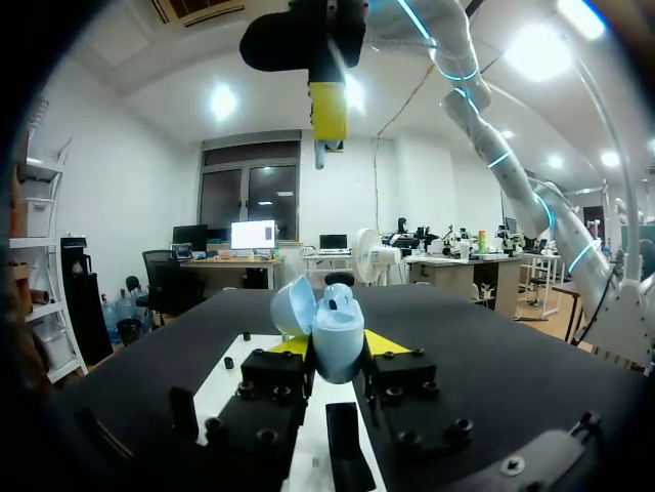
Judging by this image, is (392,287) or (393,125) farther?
(393,125)

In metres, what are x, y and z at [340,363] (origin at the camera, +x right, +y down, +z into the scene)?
(0.001, 0.048, 0.083)

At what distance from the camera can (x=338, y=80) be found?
104 mm

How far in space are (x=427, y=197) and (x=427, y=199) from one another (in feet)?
0.095

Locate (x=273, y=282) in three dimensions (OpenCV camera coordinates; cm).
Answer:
(-64.8, 32.5, 212.6)

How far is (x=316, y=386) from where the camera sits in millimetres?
185

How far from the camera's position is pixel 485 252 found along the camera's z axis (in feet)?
4.680

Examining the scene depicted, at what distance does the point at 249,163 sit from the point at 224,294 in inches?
110.35

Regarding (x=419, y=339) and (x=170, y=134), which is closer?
(x=419, y=339)

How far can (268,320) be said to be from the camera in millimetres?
391

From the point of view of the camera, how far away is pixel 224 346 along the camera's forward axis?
26.3cm

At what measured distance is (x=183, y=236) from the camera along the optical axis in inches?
85.96

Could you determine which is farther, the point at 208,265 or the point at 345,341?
the point at 208,265

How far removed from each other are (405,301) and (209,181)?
3.350 metres

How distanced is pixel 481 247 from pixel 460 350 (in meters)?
1.521

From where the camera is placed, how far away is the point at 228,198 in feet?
9.198

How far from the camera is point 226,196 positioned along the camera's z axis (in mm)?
2802

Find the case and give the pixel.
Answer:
(337, 330)
